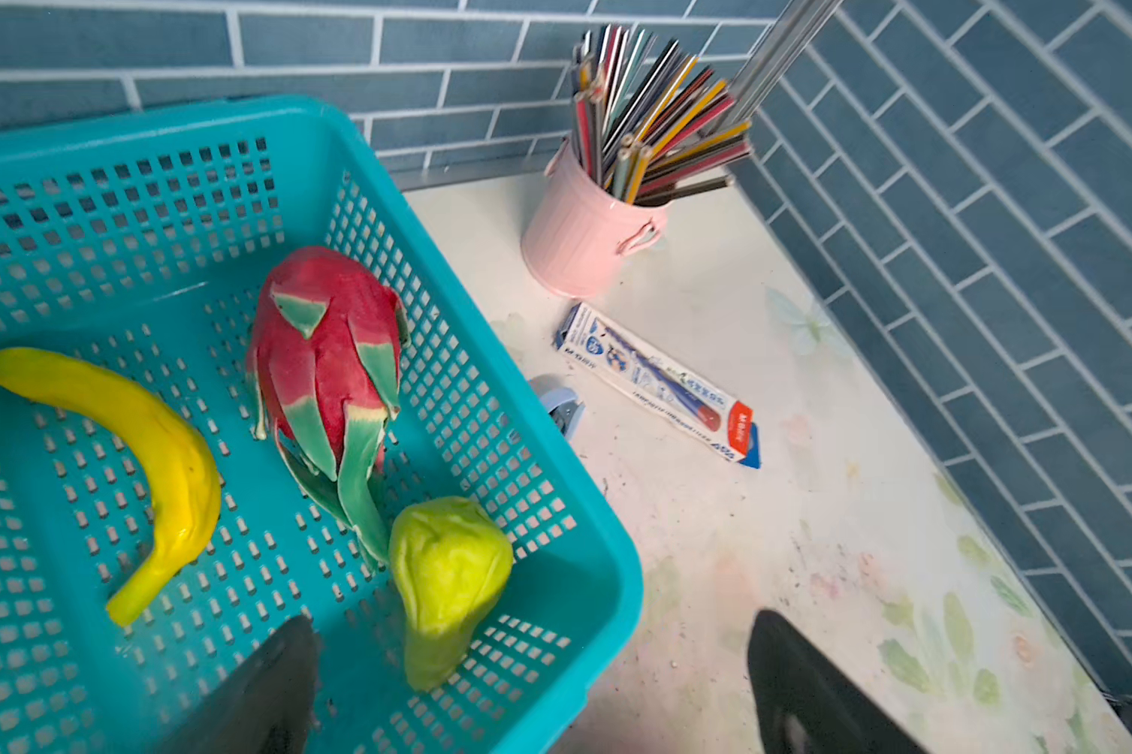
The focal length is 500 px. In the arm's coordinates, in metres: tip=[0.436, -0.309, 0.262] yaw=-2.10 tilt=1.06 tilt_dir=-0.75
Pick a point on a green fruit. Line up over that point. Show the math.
Green fruit: pixel (450, 552)
Going straight down, the gripper lands at: (369, 670)
Offset right in the picture ≈ 0.026 m
Offset up in the picture ≈ 0.048 m
Picture right, in the arm's axes = (cos(yaw), sin(yaw)) = (cos(-2.10), sin(-2.10)) = (-0.505, -0.863)
Picture up, in the arm's axes = (-sin(yaw), cos(yaw)) = (0.863, -0.505)
Move = offset right · picture right + offset up · picture up = 0.026 · (-0.505, -0.863) + 0.048 · (0.863, -0.505) = (0.028, -0.047) m
New position = tip + move = (0.436, -0.309) + (0.028, -0.047) = (0.464, -0.356) m
Length of the move = √(0.028² + (-0.047)²) = 0.055 m
Lined up before moving (within 0.02 m)? 0.055 ≥ 0.02, so no
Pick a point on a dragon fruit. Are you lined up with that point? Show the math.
Dragon fruit: pixel (330, 330)
Going straight down, the gripper lands at: (369, 670)
Offset right in the picture ≈ -0.053 m
Offset up in the picture ≈ 0.143 m
Picture right, in the arm's axes = (cos(yaw), sin(yaw)) = (cos(-2.10), sin(-2.10)) = (-0.505, -0.863)
Picture up, in the arm's axes = (-sin(yaw), cos(yaw)) = (0.863, -0.505)
Move = offset right · picture right + offset up · picture up = -0.053 · (-0.505, -0.863) + 0.143 · (0.863, -0.505) = (0.150, -0.026) m
New position = tip + move = (0.436, -0.309) + (0.150, -0.026) = (0.586, -0.335) m
Length of the move = √(0.150² + (-0.026)²) = 0.152 m
Lined up (within 0.02 m)? 0.152 ≥ 0.02, so no
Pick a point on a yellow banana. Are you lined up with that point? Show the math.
Yellow banana: pixel (54, 380)
Going straight down, the gripper lands at: (369, 670)
Offset right in the picture ≈ -0.186 m
Offset up in the picture ≈ 0.123 m
Picture right, in the arm's axes = (cos(yaw), sin(yaw)) = (cos(-2.10), sin(-2.10)) = (-0.505, -0.863)
Picture up, in the arm's axes = (-sin(yaw), cos(yaw)) = (0.863, -0.505)
Move = offset right · picture right + offset up · picture up = -0.186 · (-0.505, -0.863) + 0.123 · (0.863, -0.505) = (0.200, 0.098) m
New position = tip + move = (0.436, -0.309) + (0.200, 0.098) = (0.636, -0.211) m
Length of the move = √(0.200² + 0.098²) = 0.223 m
Lined up (within 0.02 m)? 0.223 ≥ 0.02, so no
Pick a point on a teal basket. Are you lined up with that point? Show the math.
Teal basket: pixel (94, 239)
Going straight down, the gripper lands at: (369, 670)
Offset right in the picture ≈ -0.189 m
Offset up in the picture ≈ 0.196 m
Picture right, in the arm's axes = (cos(yaw), sin(yaw)) = (cos(-2.10), sin(-2.10)) = (-0.505, -0.863)
Picture up, in the arm's axes = (-sin(yaw), cos(yaw)) = (0.863, -0.505)
Move = offset right · picture right + offset up · picture up = -0.189 · (-0.505, -0.863) + 0.196 · (0.863, -0.505) = (0.265, 0.064) m
New position = tip + move = (0.436, -0.309) + (0.265, 0.064) = (0.701, -0.245) m
Length of the move = √(0.265² + 0.064²) = 0.273 m
Lined up (within 0.02 m)? 0.273 ≥ 0.02, so no
